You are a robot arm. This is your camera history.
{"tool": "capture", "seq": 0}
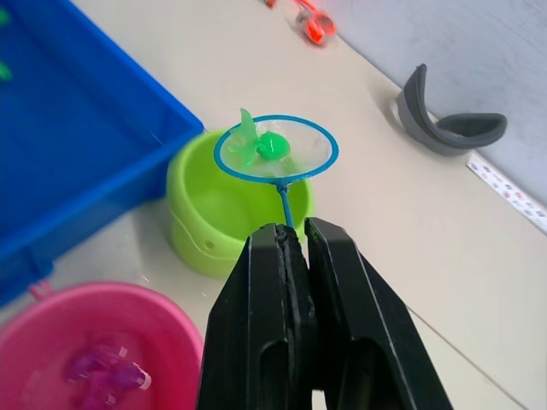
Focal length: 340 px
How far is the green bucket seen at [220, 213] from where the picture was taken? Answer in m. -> Roughly 0.300 m from the viewpoint.
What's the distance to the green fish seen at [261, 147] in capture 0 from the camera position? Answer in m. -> I'd estimate 0.212 m.
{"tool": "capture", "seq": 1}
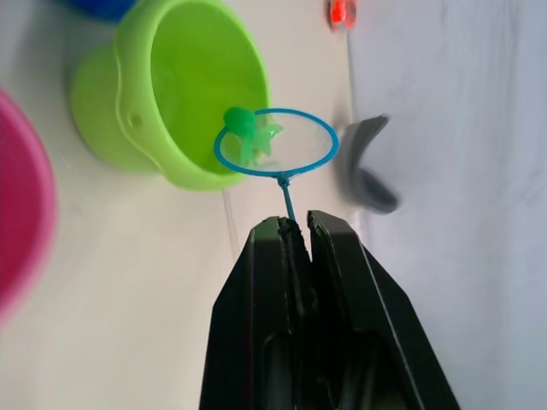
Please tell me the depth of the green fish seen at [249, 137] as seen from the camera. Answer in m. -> That's 0.185 m.
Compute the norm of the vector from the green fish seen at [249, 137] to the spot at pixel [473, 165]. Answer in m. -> It comes to 0.520 m.
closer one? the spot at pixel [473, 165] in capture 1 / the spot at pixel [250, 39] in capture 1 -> I'd say the spot at pixel [250, 39] in capture 1.
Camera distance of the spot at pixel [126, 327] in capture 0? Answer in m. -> It's about 0.213 m away.
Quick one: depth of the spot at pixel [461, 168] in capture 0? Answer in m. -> 0.589 m.
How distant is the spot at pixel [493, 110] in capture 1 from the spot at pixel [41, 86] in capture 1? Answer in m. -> About 0.596 m apart.
